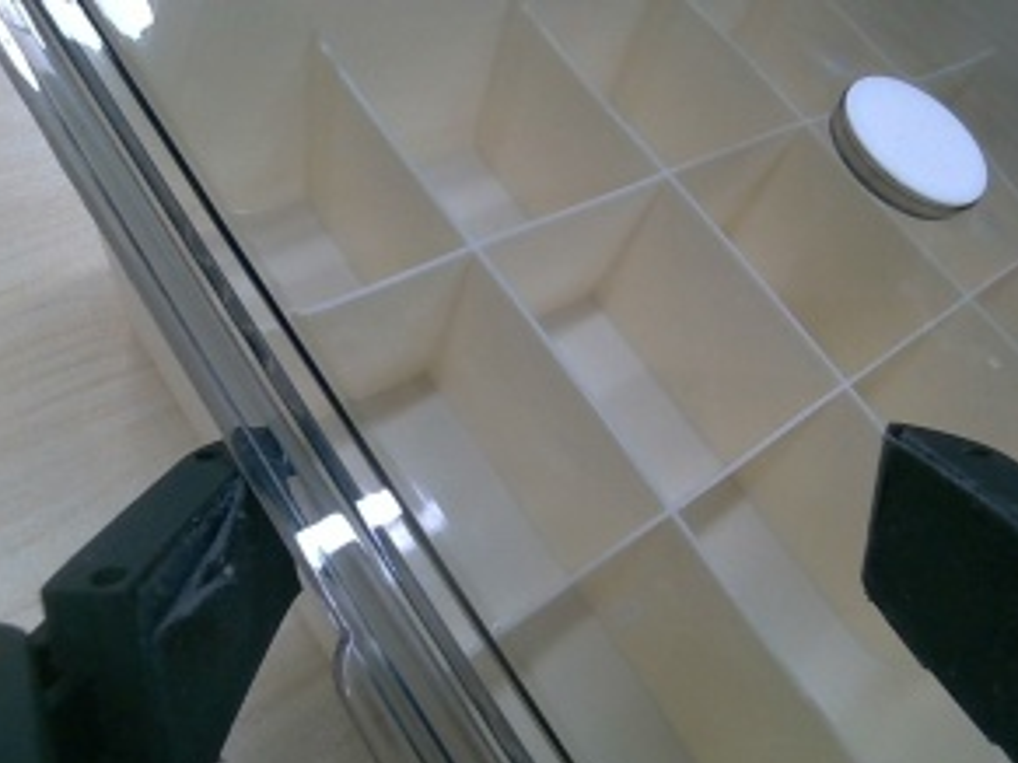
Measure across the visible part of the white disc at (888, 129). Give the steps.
Physical size ≈ 3.6 cm
Opposite edges: (846, 87), (967, 208)
Size in the image = √((967 − 846)² + (208 − 87)²) = 171 px
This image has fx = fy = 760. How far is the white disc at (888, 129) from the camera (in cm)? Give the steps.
Distance = focal length × physical size ÷ size in the image = 760 × 3.6 ÷ 171 = 16.0 cm
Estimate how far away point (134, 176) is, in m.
0.089
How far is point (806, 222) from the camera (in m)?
0.217
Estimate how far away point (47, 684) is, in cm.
6.2
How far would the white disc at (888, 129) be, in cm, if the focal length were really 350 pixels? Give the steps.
Distance = focal length × physical size ÷ size in the image = 350 × 3.6 ÷ 171 = 7.4 cm
